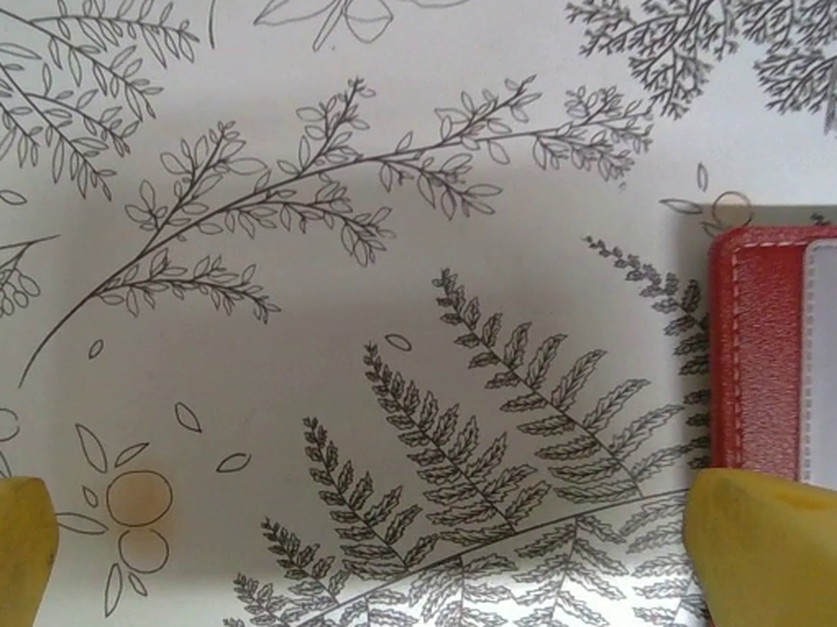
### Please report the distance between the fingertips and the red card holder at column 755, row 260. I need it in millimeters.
~80 mm.

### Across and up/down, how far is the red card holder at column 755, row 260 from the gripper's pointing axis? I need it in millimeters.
Right by 68 mm, up by 24 mm.

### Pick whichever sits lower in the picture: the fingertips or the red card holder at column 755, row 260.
The fingertips.

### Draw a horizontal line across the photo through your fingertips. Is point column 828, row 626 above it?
No.

